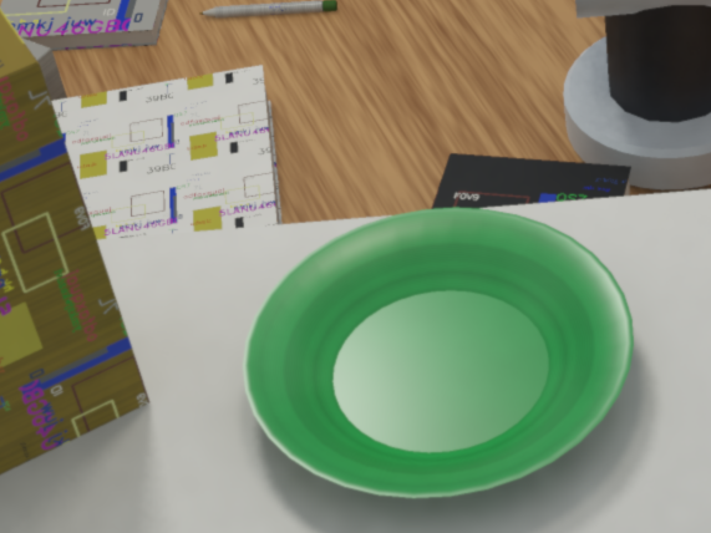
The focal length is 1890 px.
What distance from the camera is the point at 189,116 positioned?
1283 mm

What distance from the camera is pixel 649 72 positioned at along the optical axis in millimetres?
1184

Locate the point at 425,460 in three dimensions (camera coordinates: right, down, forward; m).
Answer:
(0.025, 0.070, 0.685)

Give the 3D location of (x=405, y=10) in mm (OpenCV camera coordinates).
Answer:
(37, -188, 1389)

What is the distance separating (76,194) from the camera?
65.6 cm

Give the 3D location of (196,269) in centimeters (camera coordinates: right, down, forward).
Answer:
(-6.6, 0.1, 78.5)

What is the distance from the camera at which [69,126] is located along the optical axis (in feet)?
4.25

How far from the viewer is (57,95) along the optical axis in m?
1.34

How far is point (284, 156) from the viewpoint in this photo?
129.2cm

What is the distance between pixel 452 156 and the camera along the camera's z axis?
4.003 feet

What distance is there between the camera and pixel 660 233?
2.498ft

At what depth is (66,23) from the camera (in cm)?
141.3
